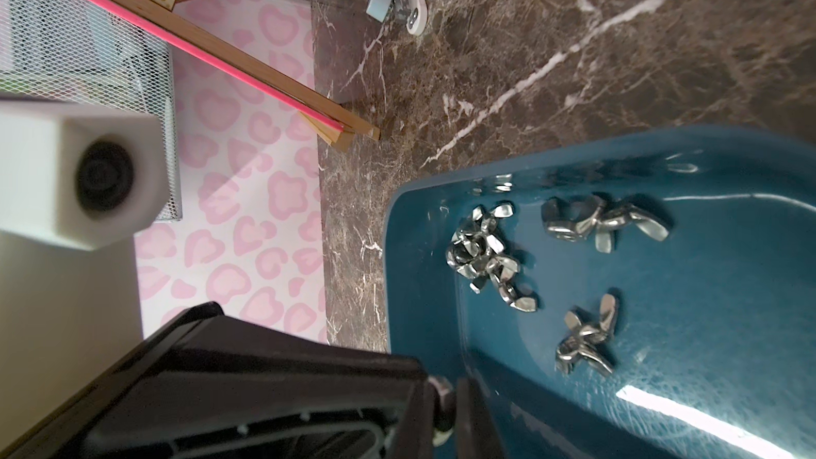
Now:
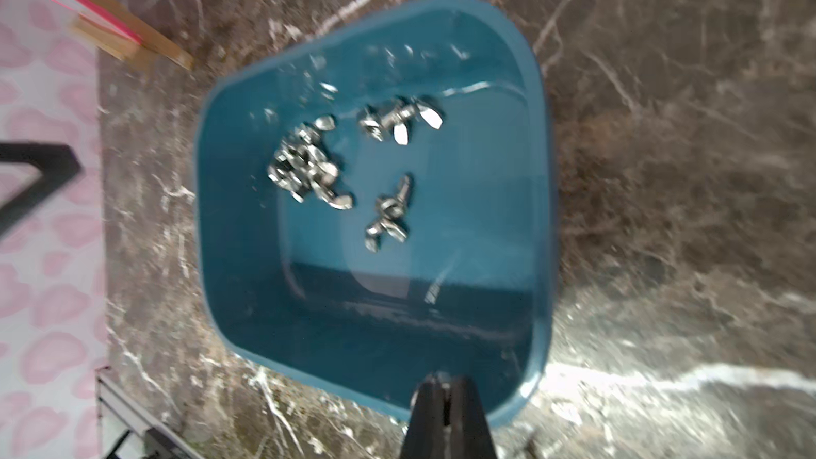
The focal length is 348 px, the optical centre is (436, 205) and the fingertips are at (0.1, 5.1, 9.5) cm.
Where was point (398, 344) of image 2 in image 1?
out of view
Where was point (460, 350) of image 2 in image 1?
out of view
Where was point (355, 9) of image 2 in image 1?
[535, 80]
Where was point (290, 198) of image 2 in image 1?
[467, 286]
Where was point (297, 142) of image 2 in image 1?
[472, 227]
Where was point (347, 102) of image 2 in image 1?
[529, 193]
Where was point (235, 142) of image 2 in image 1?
[415, 233]
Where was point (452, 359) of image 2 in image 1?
out of view
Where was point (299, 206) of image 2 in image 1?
[477, 296]
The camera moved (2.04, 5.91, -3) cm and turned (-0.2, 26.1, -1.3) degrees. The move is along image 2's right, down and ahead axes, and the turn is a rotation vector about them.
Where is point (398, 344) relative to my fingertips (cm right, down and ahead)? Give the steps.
Match in image 1: out of view, so can't triangulate
Estimated depth: about 21.0 cm
Right of the camera: about -2.3 cm
Down from the camera: about 7.8 cm
Offset = (right, down, depth) - fingertips = (-2.3, 7.8, 21.0) - (0.1, 5.1, 9.5) = (-2.4, 2.7, 11.5) cm
Would closing now pinch that exact spot? no
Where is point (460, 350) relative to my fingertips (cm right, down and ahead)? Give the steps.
Match in image 1: out of view, so can't triangulate
Estimated depth: about 19.6 cm
Right of the camera: about 1.3 cm
Down from the camera: about 7.6 cm
Offset = (right, down, depth) - fingertips = (1.3, 7.6, 19.6) - (0.1, 5.1, 9.5) = (1.2, 2.5, 10.1) cm
Would closing now pinch that exact spot? no
